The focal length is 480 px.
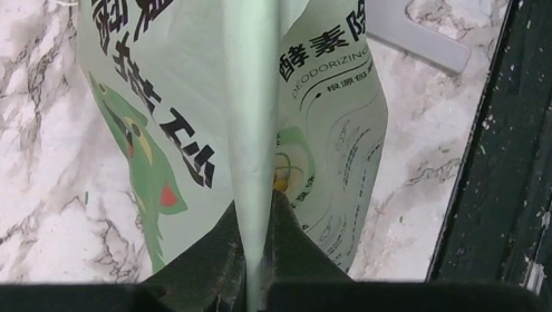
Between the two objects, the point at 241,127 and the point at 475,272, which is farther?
the point at 475,272

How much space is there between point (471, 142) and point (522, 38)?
85 millimetres

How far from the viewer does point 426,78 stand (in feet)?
1.122

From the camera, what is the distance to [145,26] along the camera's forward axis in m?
0.148

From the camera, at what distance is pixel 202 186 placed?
160mm

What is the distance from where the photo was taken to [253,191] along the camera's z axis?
103 millimetres

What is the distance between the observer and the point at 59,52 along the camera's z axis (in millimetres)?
347

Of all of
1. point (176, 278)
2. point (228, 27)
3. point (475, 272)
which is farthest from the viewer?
point (475, 272)

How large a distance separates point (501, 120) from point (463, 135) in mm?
30

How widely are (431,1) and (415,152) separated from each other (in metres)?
0.110

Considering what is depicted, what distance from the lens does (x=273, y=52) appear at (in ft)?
0.328

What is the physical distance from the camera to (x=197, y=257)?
93 mm

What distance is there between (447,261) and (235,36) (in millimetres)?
287

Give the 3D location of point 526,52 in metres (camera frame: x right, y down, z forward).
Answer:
(0.182, -0.075, 0.342)

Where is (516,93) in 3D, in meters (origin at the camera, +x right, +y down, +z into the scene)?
(0.173, -0.045, 0.341)

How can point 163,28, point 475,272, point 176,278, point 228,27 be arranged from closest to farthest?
point 176,278
point 228,27
point 163,28
point 475,272

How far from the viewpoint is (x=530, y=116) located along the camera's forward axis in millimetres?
340

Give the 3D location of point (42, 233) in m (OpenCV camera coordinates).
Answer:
(-0.163, 0.054, 0.343)

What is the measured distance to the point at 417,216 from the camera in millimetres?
339

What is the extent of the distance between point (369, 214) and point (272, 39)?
0.257m

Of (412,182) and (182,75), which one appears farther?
(412,182)

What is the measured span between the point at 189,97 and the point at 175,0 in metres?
0.028

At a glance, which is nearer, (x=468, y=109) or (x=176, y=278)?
(x=176, y=278)
